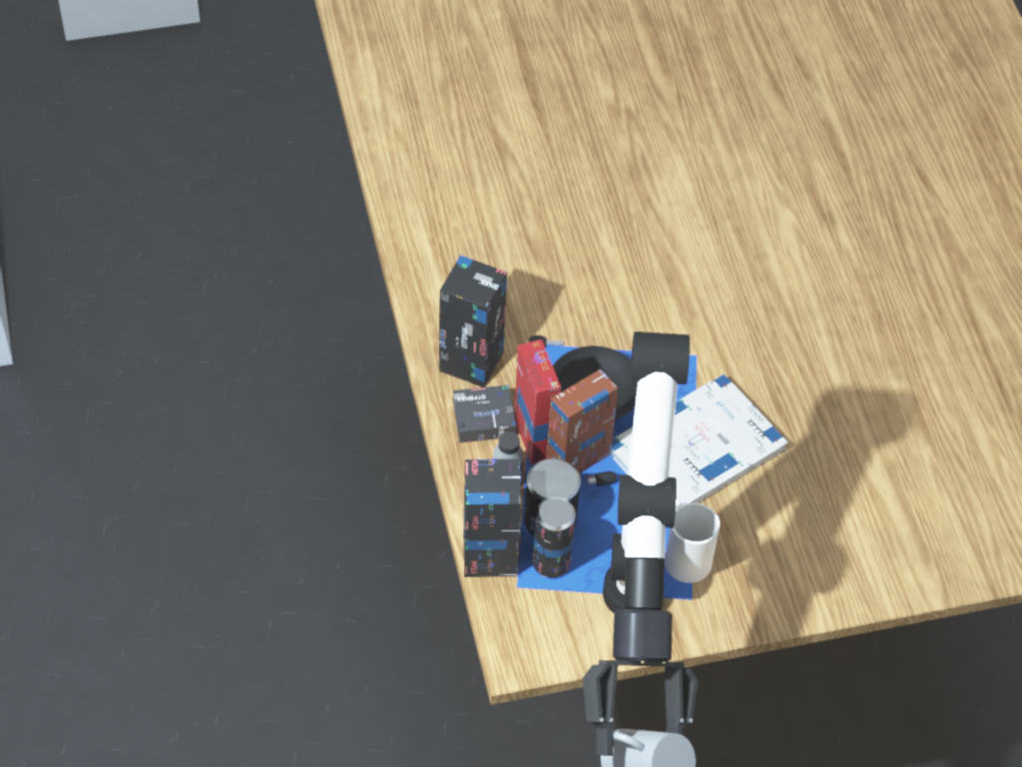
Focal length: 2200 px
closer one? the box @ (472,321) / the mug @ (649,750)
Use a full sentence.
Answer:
Looking at the box @ (472,321) and the mug @ (649,750), what sits nearer the lens is the mug.
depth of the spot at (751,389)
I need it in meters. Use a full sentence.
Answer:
From the viewpoint of this photo, the spot at (751,389) is 3.26 m away.
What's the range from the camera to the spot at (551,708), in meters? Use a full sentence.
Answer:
The image puts the spot at (551,708) at a depth of 3.70 m.
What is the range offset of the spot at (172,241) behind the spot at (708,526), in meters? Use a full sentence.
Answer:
Compared with the spot at (708,526), the spot at (172,241) is farther from the lens by 1.22 m.
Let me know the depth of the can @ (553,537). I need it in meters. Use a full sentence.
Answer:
The image puts the can @ (553,537) at a depth of 2.97 m.
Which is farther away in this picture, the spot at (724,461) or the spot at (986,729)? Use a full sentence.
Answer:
Of the spot at (724,461) and the spot at (986,729), the one with the larger depth is the spot at (986,729).
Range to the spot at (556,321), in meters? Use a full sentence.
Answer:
The distance between the lens and the spot at (556,321) is 3.33 m.
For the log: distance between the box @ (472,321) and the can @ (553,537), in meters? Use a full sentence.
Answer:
As the crow flies, the box @ (472,321) to the can @ (553,537) is 0.36 m.
